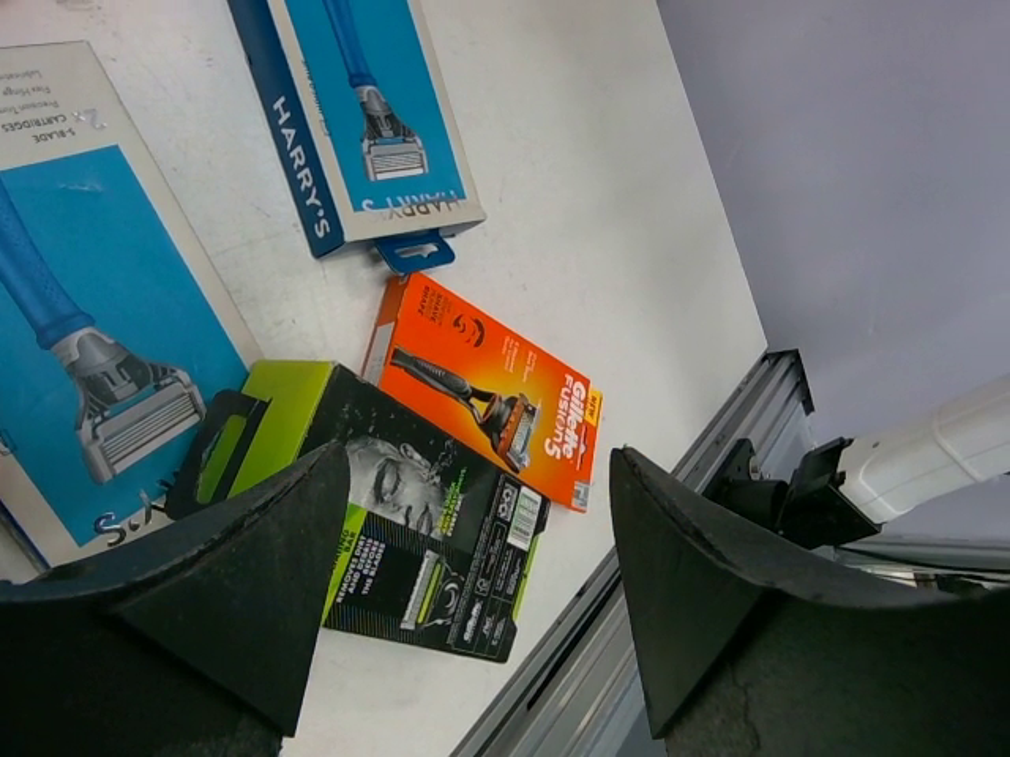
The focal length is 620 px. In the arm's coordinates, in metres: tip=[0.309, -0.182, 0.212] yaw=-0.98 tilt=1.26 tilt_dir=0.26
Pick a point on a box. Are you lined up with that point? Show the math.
Box: at (344, 70)
Going straight down, the gripper lands at: (195, 490)
Error right in the image ≈ 0.037 m
Error up in the image ≈ 0.228 m
Image right, in the arm's axes = (cos(yaw), sin(yaw)) = (cos(-0.98), sin(-0.98)) = (0.557, -0.830)
Image up, in the arm's axes = (-sin(yaw), cos(yaw)) = (0.830, 0.557)
Move = error right × image right + error up × image up = 0.037 × (0.557, -0.830) + 0.228 × (0.830, 0.557) = (0.210, 0.096) m
Target = tip + move = (0.309, -0.182) + (0.210, 0.096) = (0.519, -0.086) m
Length of the move = √(0.210² + 0.096²) = 0.231 m
Lined up (within 0.02 m)? 0.231 ≥ 0.02, so no
